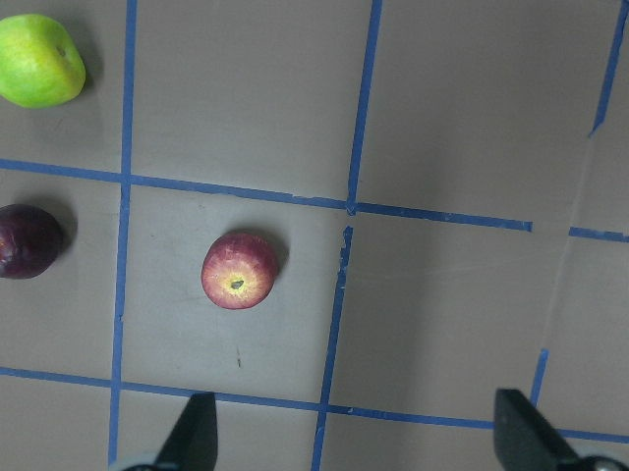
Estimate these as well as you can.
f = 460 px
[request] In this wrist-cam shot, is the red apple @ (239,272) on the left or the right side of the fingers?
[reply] left
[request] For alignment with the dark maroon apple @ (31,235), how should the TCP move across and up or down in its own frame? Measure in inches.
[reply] left by 11.4 inches, then up by 1.1 inches
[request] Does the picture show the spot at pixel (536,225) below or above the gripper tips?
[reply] above
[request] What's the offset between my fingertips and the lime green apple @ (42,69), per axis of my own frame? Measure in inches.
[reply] left by 10.0 inches, then up by 7.0 inches, then forward by 10.1 inches
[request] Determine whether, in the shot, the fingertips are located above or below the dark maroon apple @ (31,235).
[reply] below
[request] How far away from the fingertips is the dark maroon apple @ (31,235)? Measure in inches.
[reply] 15.9 inches
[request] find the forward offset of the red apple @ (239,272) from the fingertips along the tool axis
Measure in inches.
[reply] 10.8 inches
